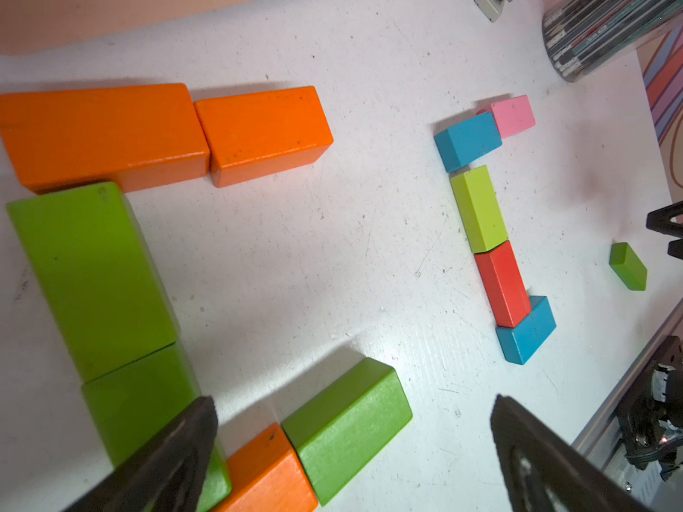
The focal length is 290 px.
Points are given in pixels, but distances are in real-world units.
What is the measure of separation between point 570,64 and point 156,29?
387 millimetres

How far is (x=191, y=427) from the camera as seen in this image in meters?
0.09

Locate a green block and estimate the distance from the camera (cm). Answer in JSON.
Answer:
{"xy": [347, 426], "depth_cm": 13.6}

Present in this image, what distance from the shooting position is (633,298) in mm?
348

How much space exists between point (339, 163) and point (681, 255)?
0.40 m

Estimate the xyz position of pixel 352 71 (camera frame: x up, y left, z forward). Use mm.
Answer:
(114, -8, 188)

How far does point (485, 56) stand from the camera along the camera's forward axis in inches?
10.05

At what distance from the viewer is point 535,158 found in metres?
0.28

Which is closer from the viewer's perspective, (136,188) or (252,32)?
(136,188)

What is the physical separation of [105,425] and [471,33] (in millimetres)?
343

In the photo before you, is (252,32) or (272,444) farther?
(252,32)

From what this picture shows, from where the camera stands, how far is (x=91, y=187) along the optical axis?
101 millimetres

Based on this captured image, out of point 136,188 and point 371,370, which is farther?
point 371,370

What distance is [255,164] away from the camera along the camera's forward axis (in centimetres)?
13.1

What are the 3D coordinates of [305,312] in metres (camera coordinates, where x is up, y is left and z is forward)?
(-0.029, 0.020, 0.160)

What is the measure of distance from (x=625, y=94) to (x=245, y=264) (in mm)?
563

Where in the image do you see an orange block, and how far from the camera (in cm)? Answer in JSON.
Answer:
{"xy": [268, 474], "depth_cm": 11.9}

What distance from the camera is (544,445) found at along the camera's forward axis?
7.0 cm

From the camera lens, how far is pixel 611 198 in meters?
0.34
